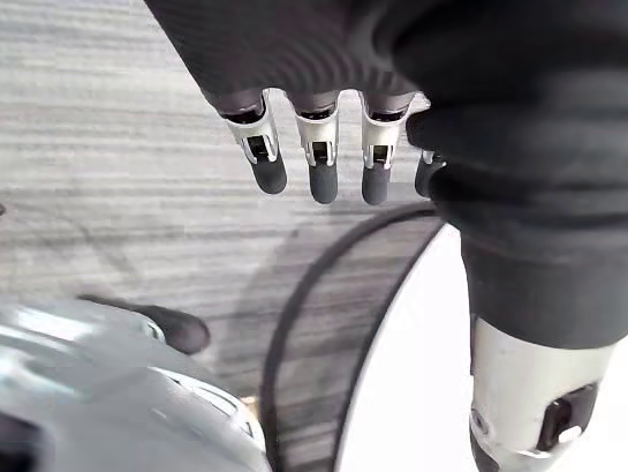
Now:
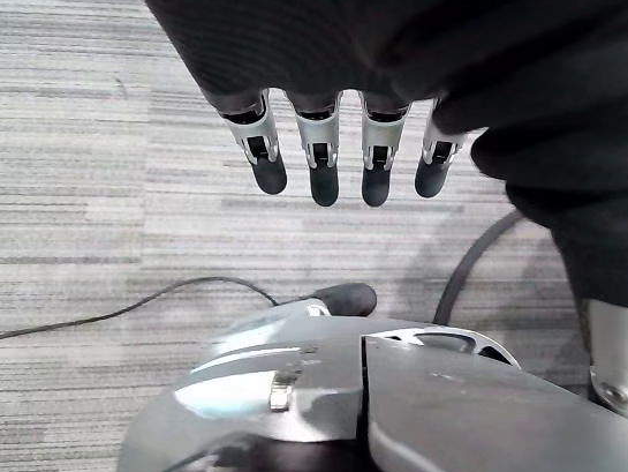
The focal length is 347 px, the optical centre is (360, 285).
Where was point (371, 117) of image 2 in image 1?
on the gripper
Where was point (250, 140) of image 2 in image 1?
on the gripper
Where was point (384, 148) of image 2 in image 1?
on the gripper
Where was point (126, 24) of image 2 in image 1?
out of view
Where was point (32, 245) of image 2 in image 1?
out of view
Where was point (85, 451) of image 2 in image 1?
out of view
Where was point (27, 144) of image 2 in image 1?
out of view
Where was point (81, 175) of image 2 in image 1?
out of view
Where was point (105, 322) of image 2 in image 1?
out of view
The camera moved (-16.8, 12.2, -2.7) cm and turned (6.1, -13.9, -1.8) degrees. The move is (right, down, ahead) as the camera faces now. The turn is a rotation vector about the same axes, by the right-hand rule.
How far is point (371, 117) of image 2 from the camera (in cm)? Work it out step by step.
In image 1: it moves with the camera, so can't triangulate
Depth by eye ≈ 14.7 cm
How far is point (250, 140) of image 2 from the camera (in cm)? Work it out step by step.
In image 1: it moves with the camera, so can't triangulate
Depth by eye ≈ 14.6 cm
